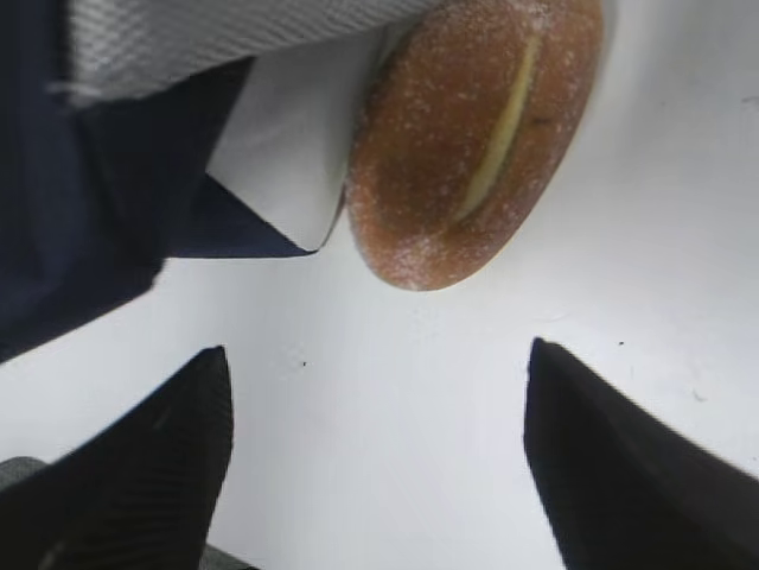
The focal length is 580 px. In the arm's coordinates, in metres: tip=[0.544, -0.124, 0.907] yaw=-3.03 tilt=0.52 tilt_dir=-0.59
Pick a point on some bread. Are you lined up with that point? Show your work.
Bread: at (474, 132)
Where the gripper would land: (492, 298)
Gap right in the image ≈ 0.005 m (measured parallel to the ground, though from here the point appears left of the landing spot)
Gap up in the image ≈ 0.059 m
Image right, in the arm's axes = (cos(yaw), sin(yaw)) = (cos(-3.03), sin(-3.03)) = (-0.994, -0.111)
Image up, in the arm's axes = (-sin(yaw), cos(yaw)) = (0.111, -0.994)
Move = gap right × image right + gap up × image up = 0.005 × (-0.994, -0.111) + 0.059 × (0.111, -0.994) = (0.002, -0.059) m
Target = tip + move = (0.544, -0.124) + (0.002, -0.059) = (0.546, -0.183) m
Distance to move = √(0.002² + (-0.059)²) = 0.059 m
Lined up (within 0.02 m)? 0.059 ≥ 0.02, so no
